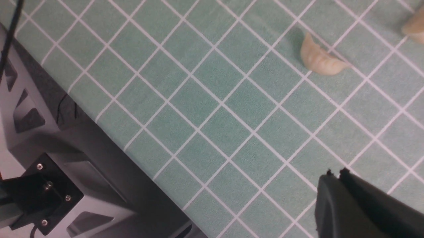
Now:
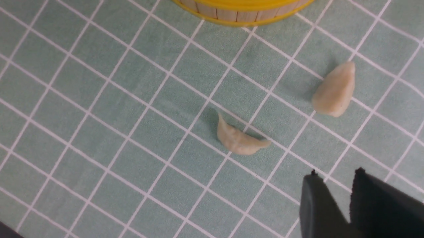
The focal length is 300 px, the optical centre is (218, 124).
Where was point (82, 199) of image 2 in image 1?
[162, 98]
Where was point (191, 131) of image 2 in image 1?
[274, 48]
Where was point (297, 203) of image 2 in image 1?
[367, 133]
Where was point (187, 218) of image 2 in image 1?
[255, 131]
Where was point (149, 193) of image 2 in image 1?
[224, 102]
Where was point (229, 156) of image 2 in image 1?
[307, 77]
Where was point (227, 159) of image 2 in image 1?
[304, 79]
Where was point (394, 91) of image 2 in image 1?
out of view
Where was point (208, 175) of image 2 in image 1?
[283, 93]
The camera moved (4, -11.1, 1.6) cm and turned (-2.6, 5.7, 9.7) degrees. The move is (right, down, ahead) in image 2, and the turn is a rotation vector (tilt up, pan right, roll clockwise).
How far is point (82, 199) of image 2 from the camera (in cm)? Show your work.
In image 1: (162, 98)
Lens distortion: small
With the camera's turn undone = (162, 98) rotated by (2.6, -5.7, -9.7) degrees = (125, 96)
Parallax in y = 96 - 199 = -103 px
Pixels from centre = 96 - 124 = -28 px
Depth = (focal length * move down - pixels from centre * move ahead) / parallax = (300 * (-11.1) - (-28) * 1.6) / (-103) = (-3330 - (-44.8)) / (-103) = -3285.2 / (-103) = 31.9 cm
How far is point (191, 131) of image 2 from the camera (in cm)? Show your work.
In image 1: (274, 48)
Lens distortion: small
With the camera's turn undone = (274, 48) rotated by (2.6, -5.7, -9.7) degrees = (230, 28)
Parallax in y = 28 - 131 = -103 px
Pixels from centre = 28 - 124 = -96 px
Depth = (focal length * move down - pixels from centre * move ahead) / parallax = (300 * (-11.1) - (-96) * 1.6) / (-103) = (-3330 - (-153.6)) / (-103) = -3176.4 / (-103) = 30.8 cm
